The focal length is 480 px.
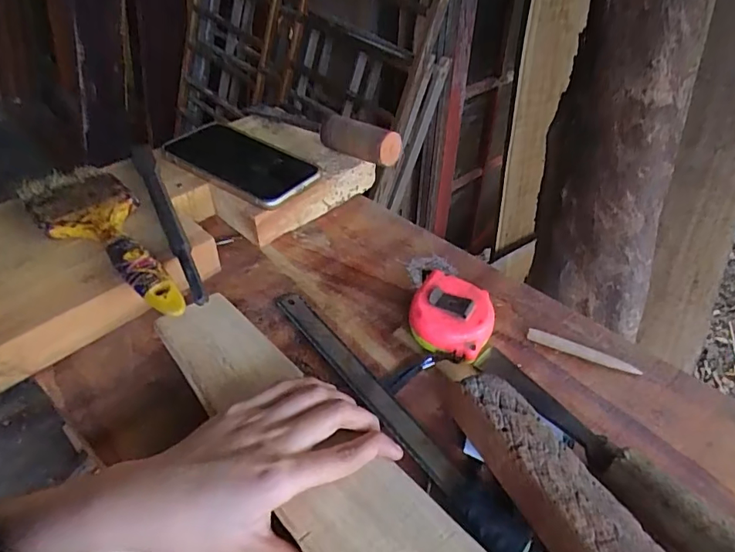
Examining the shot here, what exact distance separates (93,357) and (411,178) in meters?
1.253

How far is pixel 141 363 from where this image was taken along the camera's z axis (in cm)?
36.7

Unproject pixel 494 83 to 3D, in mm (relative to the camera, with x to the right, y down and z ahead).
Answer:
(384, -579, 1428)

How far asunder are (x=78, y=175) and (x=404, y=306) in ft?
1.006

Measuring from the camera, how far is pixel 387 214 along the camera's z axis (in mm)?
507

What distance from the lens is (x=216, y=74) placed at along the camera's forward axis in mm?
1630

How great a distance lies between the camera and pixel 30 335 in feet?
1.116

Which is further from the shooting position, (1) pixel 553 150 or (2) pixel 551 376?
(1) pixel 553 150

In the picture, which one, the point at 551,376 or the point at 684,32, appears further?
the point at 684,32

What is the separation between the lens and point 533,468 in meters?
0.273

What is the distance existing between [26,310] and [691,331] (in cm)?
124.4

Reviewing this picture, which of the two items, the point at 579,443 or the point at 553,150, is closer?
the point at 579,443

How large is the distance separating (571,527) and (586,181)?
923 millimetres

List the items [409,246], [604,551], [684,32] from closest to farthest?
[604,551]
[409,246]
[684,32]

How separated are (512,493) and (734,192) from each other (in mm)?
977

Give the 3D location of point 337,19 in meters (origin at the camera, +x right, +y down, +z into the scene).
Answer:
(-0.076, -0.674, 1.277)

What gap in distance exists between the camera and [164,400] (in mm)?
343

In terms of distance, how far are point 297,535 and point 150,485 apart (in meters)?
0.081

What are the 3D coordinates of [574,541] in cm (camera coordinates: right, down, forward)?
(11.0, 14.1, 24.9)

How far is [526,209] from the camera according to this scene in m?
1.384

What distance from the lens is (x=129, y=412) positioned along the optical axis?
1.100 feet

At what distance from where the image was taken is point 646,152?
35.83 inches

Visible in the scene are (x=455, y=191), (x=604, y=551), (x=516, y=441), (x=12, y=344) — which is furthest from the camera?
(x=455, y=191)
